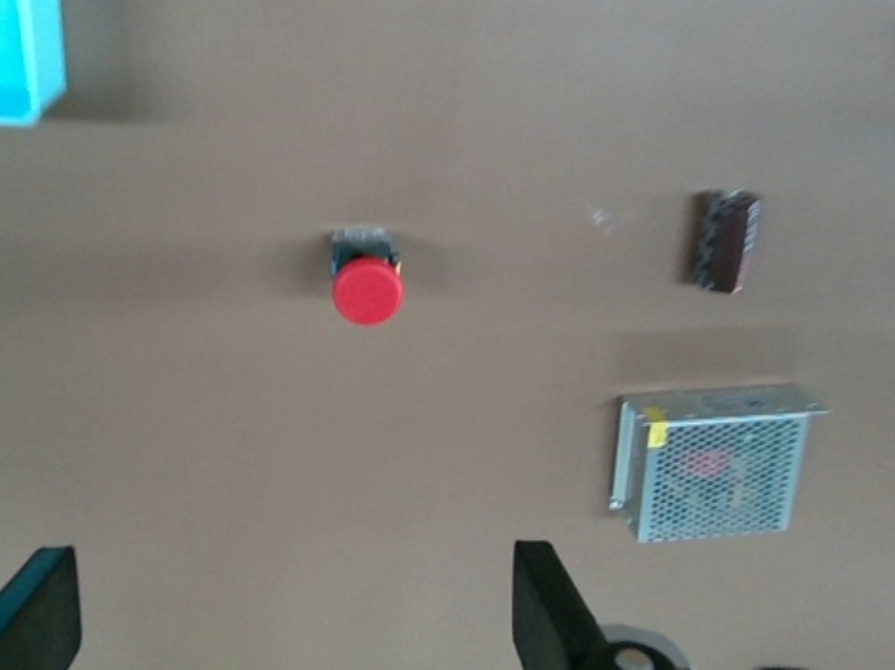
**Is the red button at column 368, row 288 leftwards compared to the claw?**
No.

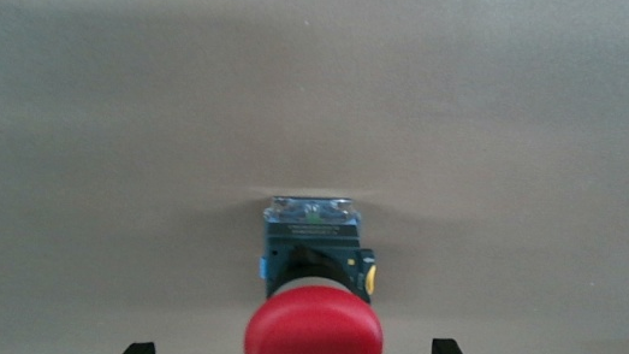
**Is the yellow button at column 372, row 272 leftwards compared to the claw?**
No.

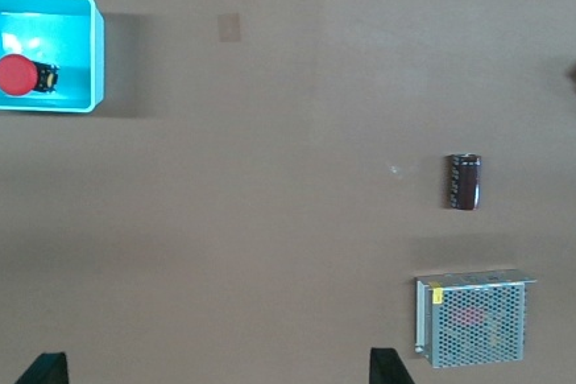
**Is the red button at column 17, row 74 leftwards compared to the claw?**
Yes.

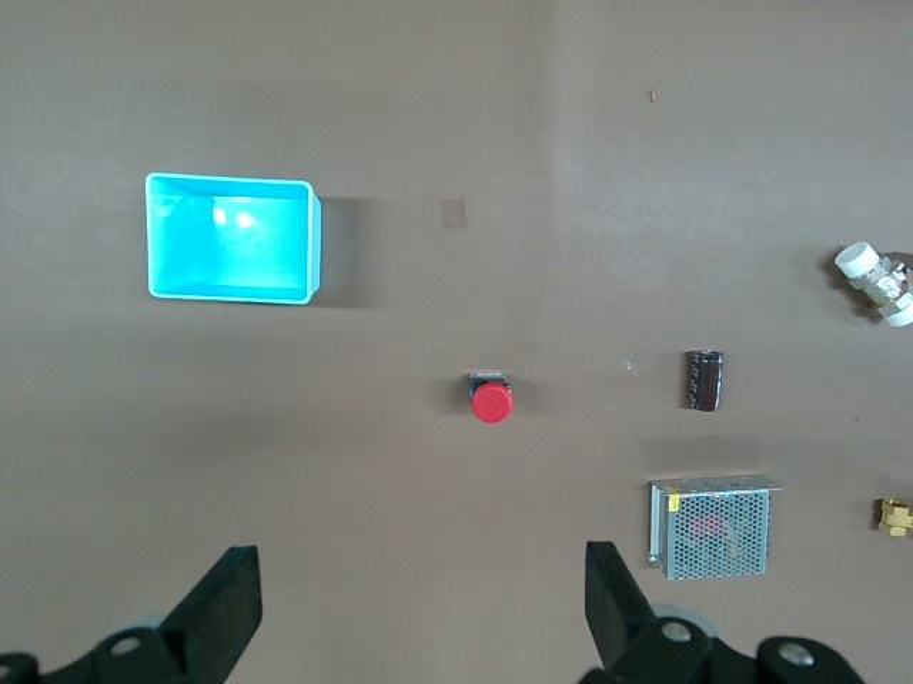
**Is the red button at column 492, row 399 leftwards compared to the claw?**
No.

